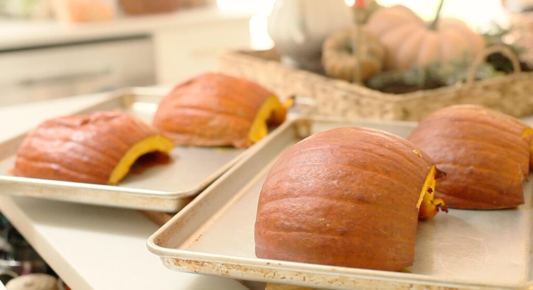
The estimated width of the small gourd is 11 cm.
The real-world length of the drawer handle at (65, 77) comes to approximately 28 cm.
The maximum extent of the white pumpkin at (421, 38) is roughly 23 cm.
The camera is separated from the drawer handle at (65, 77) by 287 cm.
